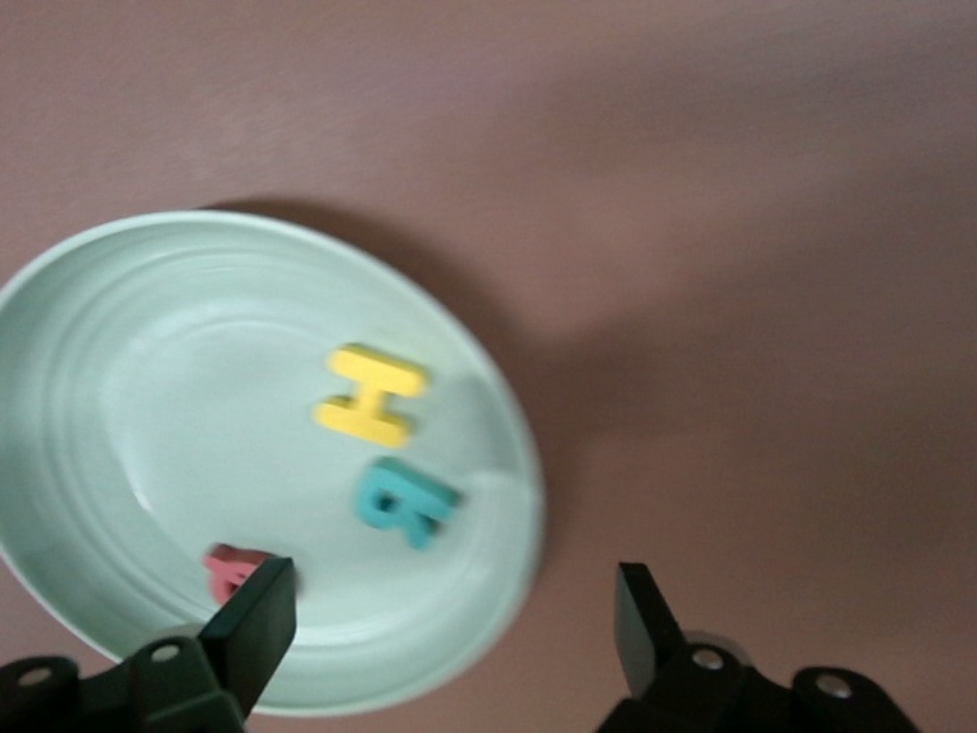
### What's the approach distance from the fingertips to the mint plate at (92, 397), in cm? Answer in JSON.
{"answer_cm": 5.5}

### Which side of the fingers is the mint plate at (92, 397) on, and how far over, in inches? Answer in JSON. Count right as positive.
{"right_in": -5.4}

